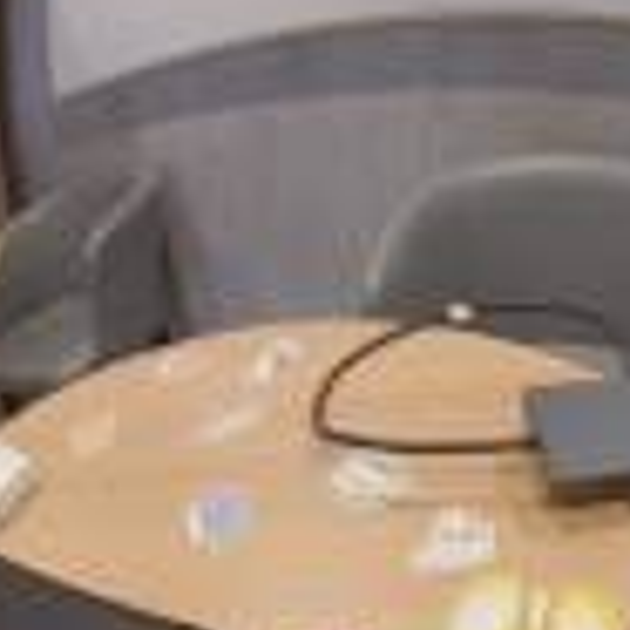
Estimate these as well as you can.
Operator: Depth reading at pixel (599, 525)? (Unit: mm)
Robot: It's roughly 223 millimetres from the lens.
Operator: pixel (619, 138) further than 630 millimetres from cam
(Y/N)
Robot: Y
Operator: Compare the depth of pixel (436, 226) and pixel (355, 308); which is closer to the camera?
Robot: Pixel (436, 226) is closer to the camera.
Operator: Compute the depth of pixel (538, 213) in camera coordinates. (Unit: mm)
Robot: It's 943 millimetres away.
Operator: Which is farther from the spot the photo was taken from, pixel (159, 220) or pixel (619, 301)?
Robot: pixel (159, 220)
